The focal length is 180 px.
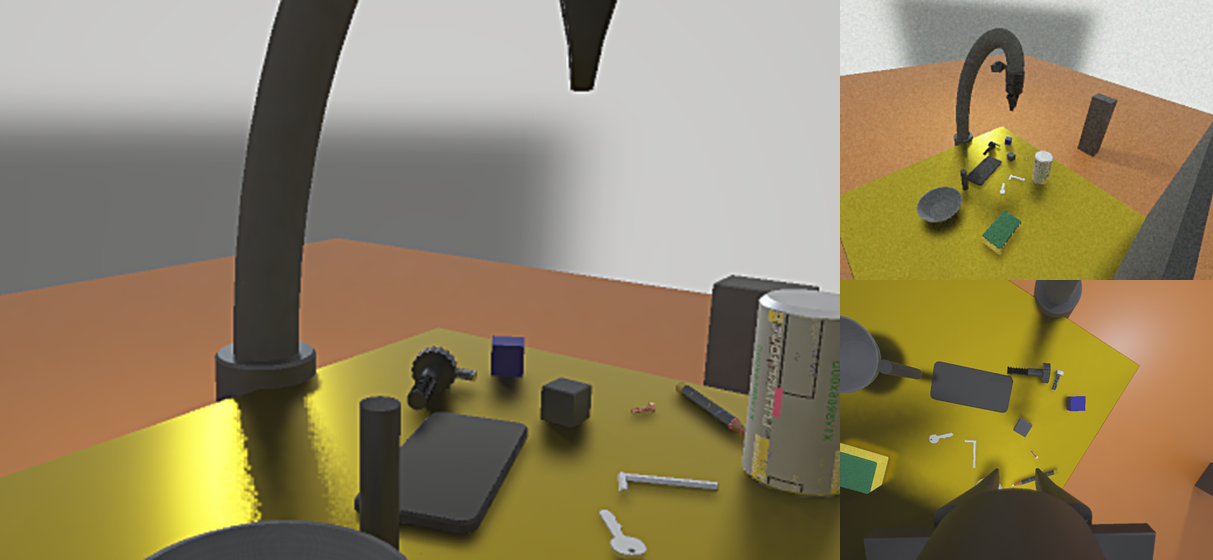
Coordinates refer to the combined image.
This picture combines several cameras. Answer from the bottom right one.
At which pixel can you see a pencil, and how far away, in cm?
[1033, 478], 39.1 cm

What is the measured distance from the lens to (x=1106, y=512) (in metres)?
1.40

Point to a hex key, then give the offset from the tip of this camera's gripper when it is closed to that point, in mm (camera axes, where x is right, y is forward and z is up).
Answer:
(973, 451), offset (-106, 246, -24)

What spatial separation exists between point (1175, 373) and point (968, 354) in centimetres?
151.3

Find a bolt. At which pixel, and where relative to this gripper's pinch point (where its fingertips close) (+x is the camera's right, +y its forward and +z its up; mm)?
(1033, 371), offset (21, 208, 136)

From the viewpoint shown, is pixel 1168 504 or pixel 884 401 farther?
pixel 1168 504

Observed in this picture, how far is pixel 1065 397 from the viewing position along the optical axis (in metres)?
0.38

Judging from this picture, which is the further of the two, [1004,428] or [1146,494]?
[1146,494]

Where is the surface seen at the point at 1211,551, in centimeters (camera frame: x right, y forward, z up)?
(154.2, 148.3, -109.1)

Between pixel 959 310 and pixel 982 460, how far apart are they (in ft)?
1.01

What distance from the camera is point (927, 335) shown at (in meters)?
0.35

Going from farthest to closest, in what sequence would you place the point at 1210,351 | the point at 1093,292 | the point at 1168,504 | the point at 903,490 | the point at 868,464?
the point at 1168,504
the point at 1210,351
the point at 1093,292
the point at 903,490
the point at 868,464

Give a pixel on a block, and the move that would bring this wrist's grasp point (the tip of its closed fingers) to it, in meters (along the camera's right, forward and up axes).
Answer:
(1022, 426), offset (-0.001, 0.220, 0.028)

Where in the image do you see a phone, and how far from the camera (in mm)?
[971,387], 361 mm

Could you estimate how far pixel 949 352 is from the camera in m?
0.36

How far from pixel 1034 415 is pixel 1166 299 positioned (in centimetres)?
148.7

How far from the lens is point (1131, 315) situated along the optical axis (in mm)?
1213

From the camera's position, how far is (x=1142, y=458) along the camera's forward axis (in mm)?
1352

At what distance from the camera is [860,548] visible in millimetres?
406

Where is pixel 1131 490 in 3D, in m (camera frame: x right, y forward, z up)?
(0.817, 1.382, -0.546)

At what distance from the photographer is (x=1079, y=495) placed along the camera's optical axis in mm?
1370

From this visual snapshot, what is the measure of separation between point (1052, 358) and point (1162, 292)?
1.41 meters
